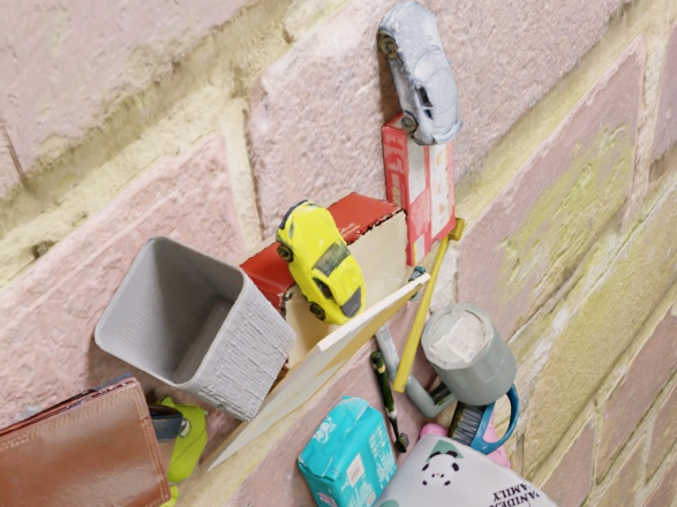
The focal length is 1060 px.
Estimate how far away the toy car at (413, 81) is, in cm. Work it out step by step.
Opposite edges: (398, 4), (442, 144)
Actual size ≈ 12.2 cm
Size in pixels = √((442 - 398)² + (144 - 4)²) = 147 px
Depth = focal length · actual size / size in pixels = 1060 · 12.2 / 147 = 88.0 cm
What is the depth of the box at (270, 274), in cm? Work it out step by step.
Opposite edges: (269, 302), (404, 215)
Actual size ≈ 13.1 cm
Size in pixels = √((404 - 269)² + (302 - 215)²) = 161 px
Depth = focal length · actual size / size in pixels = 1060 · 13.1 / 161 = 86.2 cm
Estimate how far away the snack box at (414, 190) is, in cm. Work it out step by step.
Opposite edges: (400, 113), (413, 267)
Actual size ≈ 14.3 cm
Size in pixels = √((413 - 400)² + (267 - 113)²) = 155 px
Depth = focal length · actual size / size in pixels = 1060 · 14.3 / 155 = 97.8 cm
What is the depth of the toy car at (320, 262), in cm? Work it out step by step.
Opposite edges: (291, 208), (351, 319)
Actual size ≈ 9.3 cm
Size in pixels = √((351 - 291)² + (319 - 208)²) = 126 px
Depth = focal length · actual size / size in pixels = 1060 · 9.3 / 126 = 78.2 cm
